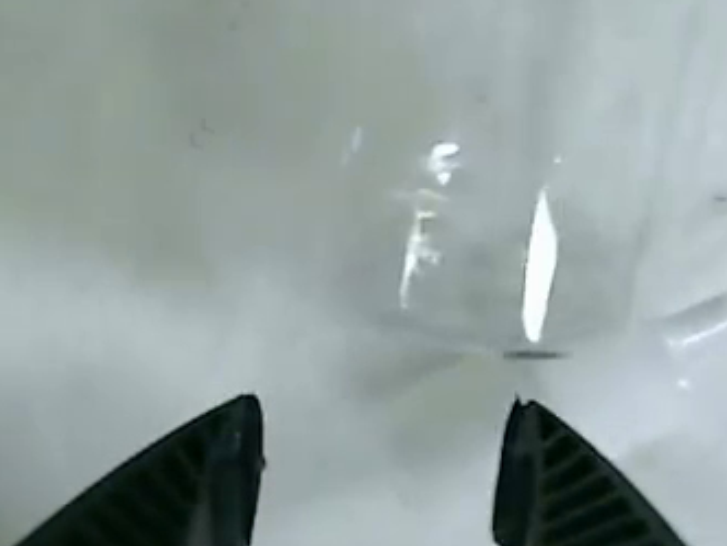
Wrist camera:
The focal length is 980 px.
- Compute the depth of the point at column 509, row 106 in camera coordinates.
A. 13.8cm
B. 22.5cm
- A.
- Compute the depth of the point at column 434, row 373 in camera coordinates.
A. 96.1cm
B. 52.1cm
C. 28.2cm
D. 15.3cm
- D.
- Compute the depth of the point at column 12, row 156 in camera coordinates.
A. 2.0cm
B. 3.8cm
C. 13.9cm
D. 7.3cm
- C.
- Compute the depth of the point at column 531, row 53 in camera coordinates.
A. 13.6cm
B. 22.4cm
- A.
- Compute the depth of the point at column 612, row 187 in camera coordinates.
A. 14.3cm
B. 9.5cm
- A.
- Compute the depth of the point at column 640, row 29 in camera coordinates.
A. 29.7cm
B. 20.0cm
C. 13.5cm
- C.
